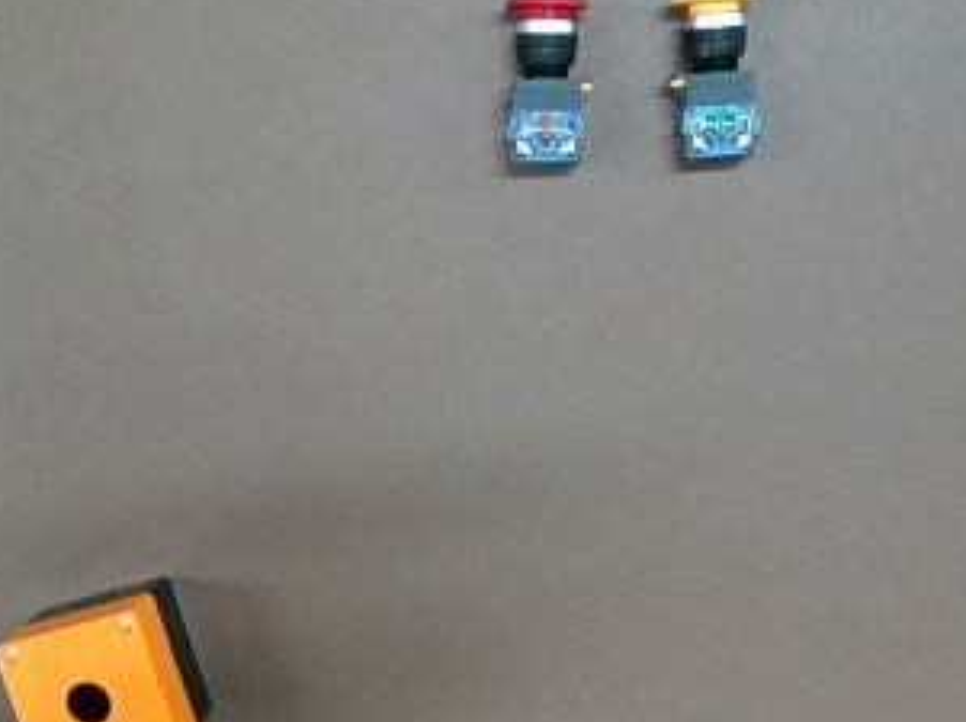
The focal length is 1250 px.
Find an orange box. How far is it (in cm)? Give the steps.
Position in the image: (101, 675)
Edge pixels: (17, 717), (194, 658)
Size in pixels = sqrt((194 - 17)^2 + (717 - 658)^2) = 187 px
Physical size ≈ 8.8 cm
Depth = focal length * physical size / size in pixels = 1250 * 8.8 / 187 = 58.8 cm
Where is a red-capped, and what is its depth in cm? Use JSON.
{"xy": [550, 1], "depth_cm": 56.5}
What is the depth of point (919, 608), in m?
0.64
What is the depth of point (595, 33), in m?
0.59
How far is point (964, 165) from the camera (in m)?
0.60
